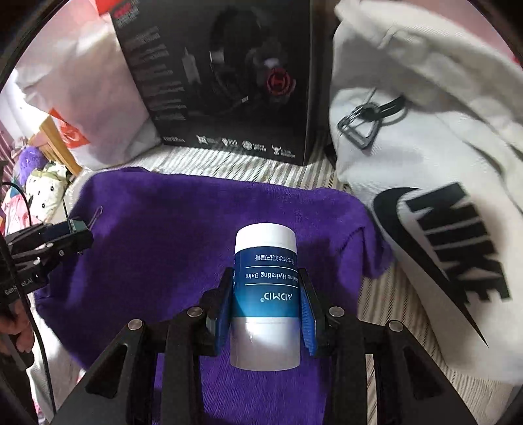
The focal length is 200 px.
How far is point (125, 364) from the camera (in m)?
0.041
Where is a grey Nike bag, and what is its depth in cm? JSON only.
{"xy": [414, 189], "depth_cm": 10.2}
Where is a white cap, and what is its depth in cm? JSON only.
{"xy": [260, 233], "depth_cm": 10.2}
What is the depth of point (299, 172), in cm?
21.5
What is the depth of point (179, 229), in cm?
18.1
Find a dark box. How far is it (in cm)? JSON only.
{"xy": [224, 74], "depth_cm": 14.3}
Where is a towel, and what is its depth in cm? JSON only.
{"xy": [164, 232], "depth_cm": 18.1}
